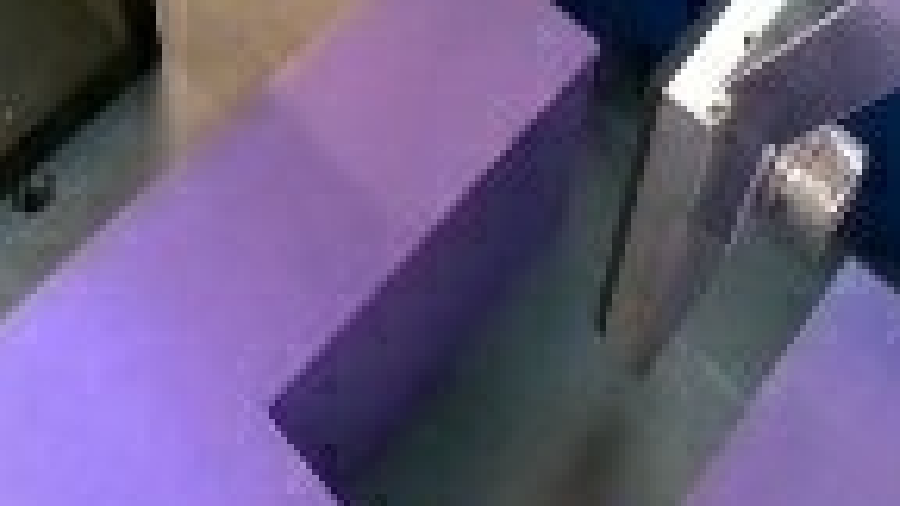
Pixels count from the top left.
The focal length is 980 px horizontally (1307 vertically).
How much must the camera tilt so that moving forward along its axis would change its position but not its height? 52°
